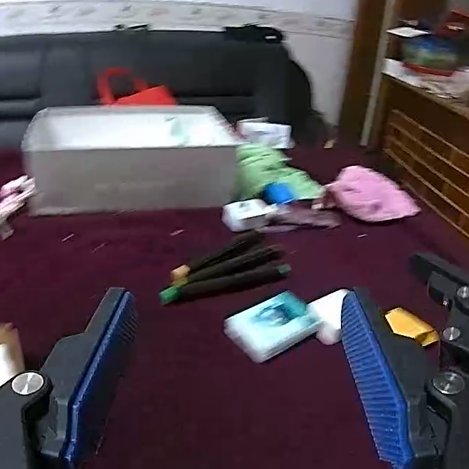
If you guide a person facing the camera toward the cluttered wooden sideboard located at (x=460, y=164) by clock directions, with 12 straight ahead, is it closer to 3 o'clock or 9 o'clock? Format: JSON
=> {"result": "9 o'clock"}
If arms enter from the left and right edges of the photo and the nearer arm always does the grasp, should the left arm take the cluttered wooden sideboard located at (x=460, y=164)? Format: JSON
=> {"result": "no"}
